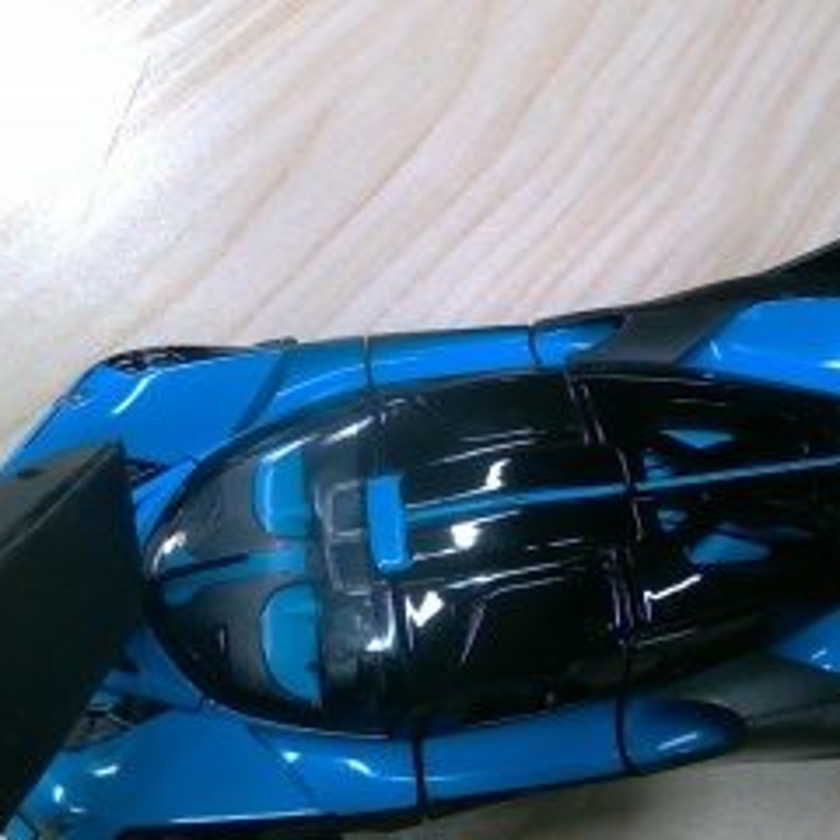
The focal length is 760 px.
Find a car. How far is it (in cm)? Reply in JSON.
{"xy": [509, 533], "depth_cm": 8.7}
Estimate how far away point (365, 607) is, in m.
0.088
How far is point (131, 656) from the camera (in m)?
0.085
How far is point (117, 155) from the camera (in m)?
0.154
